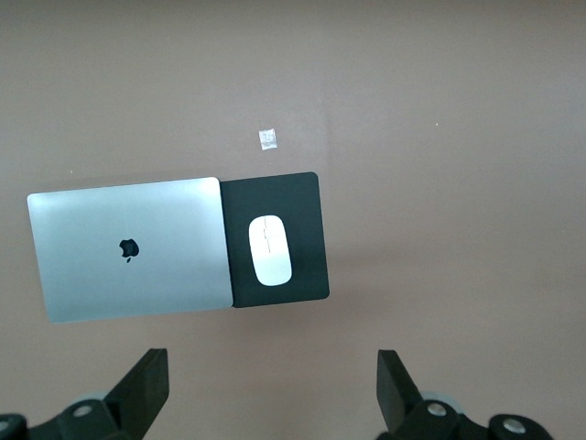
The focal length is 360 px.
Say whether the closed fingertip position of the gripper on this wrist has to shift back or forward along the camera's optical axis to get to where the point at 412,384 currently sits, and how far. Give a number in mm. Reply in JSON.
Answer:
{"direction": "back", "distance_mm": 43}

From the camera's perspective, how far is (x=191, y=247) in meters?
0.56

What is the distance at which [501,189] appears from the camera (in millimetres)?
562

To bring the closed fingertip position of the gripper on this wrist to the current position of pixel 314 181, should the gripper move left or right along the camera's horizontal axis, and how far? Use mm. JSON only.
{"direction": "right", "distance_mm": 39}

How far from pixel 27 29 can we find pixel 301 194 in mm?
476

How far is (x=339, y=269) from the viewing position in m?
0.57

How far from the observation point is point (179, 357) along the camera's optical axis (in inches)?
23.18

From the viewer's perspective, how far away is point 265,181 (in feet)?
1.82

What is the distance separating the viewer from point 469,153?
0.55 metres

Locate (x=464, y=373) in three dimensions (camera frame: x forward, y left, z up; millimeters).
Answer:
(598, -287, -254)

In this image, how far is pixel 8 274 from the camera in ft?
1.87

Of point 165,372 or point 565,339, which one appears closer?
point 165,372

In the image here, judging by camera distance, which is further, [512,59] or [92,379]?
[92,379]

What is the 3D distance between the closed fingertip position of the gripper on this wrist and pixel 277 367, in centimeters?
46.5

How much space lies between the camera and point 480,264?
57.6 centimetres

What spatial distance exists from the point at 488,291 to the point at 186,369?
51.9 centimetres

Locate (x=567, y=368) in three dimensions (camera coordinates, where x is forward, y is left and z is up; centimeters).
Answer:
(59.9, -46.1, -24.5)

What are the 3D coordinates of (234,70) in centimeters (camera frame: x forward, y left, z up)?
(53.6, 9.3, 23.3)

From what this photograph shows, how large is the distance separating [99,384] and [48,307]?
0.15 meters

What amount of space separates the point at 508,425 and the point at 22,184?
678 millimetres

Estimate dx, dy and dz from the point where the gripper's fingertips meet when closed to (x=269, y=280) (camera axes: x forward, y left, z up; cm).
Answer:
(40.6, 3.2, -2.9)

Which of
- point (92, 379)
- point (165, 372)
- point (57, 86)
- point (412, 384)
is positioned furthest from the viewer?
point (92, 379)

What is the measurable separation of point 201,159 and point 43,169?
24.9 centimetres

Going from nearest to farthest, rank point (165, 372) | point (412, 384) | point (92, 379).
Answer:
point (412, 384) → point (165, 372) → point (92, 379)

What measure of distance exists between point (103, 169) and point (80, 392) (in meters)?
0.38

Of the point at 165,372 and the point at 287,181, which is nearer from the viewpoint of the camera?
the point at 165,372

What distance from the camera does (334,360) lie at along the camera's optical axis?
59.3cm
